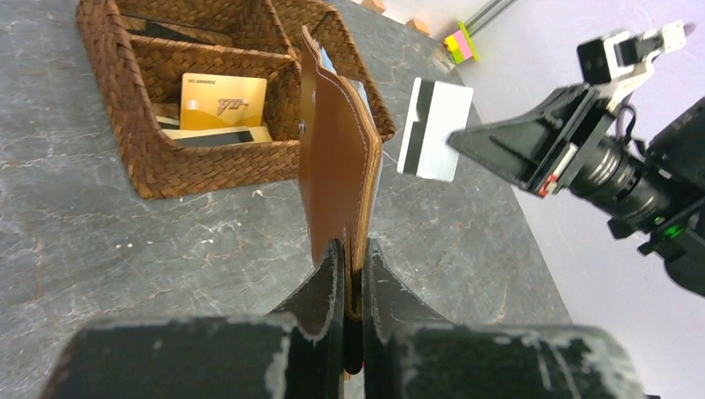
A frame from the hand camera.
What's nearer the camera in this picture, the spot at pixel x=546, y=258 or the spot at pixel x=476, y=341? It's the spot at pixel x=476, y=341.
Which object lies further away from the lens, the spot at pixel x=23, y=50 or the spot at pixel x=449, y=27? The more distant is the spot at pixel x=449, y=27.
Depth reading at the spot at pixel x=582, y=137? Looks like 31.0 cm.
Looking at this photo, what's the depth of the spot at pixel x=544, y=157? The camera is 31.6 cm from the spot at pixel x=544, y=157.
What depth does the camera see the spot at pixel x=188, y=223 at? Maybe 31.1 cm.
